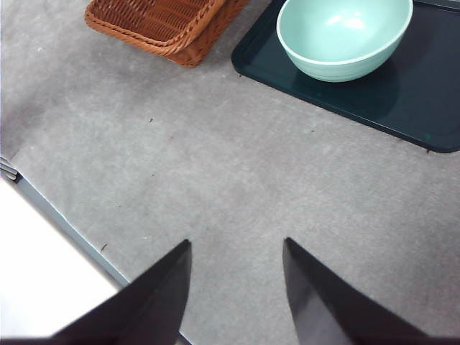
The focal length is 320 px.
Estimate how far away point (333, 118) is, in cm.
32.8
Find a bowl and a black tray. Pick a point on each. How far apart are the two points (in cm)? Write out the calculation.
Bowl: pixel (336, 39), depth ≈ 35.8 cm
Black tray: pixel (407, 100), depth ≈ 30.8 cm
Gap across the image ≈ 9.4 cm
Depth gap = 35.8 - 30.8 = 5.0 cm
Distance = √(gap across the image² + depth gap²) = √(9.4² + 5.0²) = 10.6 cm
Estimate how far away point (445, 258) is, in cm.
24.9
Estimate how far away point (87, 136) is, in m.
0.423
